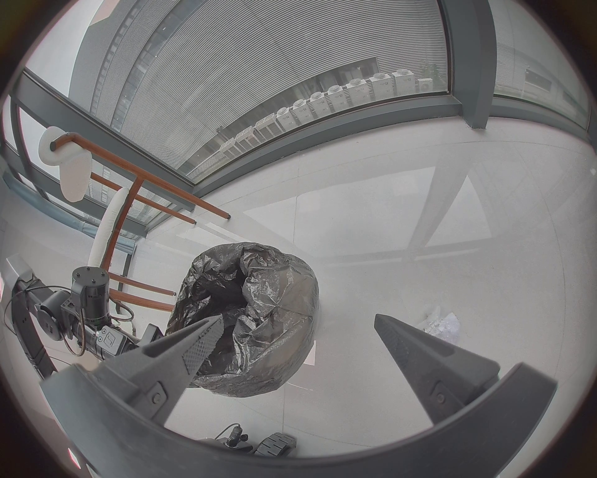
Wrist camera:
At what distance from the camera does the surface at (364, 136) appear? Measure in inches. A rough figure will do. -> 19
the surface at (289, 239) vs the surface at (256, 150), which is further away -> surface at (256, 150)
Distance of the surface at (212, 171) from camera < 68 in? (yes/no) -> Yes.
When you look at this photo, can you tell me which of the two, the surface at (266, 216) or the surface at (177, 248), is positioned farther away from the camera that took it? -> surface at (177, 248)
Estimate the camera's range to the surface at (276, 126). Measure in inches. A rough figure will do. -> 22
